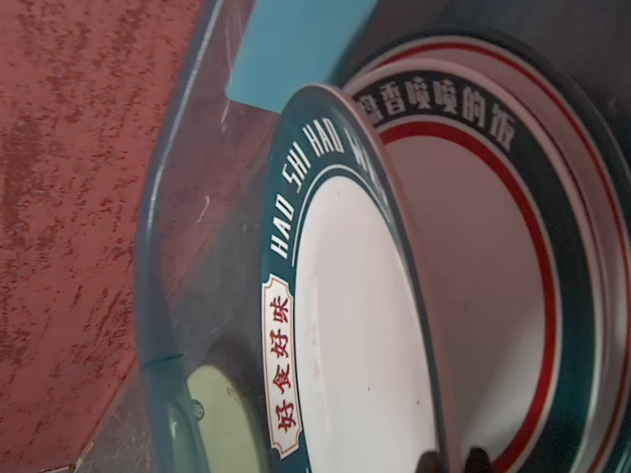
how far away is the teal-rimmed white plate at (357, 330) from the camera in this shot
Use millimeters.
roughly 171 mm
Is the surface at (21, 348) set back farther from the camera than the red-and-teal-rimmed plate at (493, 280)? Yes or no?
yes
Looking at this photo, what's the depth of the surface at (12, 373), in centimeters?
roughly 57.2 cm
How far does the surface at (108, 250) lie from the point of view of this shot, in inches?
roughly 17.8 in
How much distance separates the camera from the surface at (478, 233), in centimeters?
roughly 15.1 cm
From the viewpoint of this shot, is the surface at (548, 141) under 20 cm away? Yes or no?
yes
